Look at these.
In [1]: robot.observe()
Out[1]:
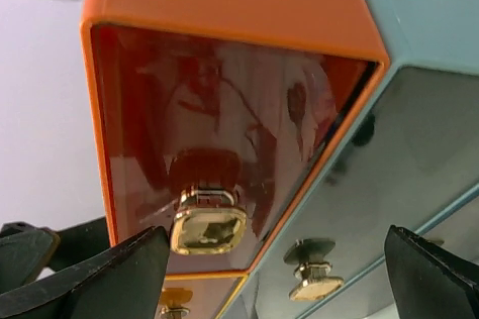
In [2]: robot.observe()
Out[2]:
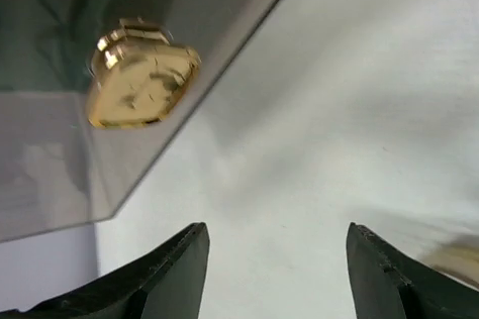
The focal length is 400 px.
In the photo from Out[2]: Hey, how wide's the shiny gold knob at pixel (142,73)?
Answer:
about 2.7 cm
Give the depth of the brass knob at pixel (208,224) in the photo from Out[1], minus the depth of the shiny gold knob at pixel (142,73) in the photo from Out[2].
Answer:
3.9 cm
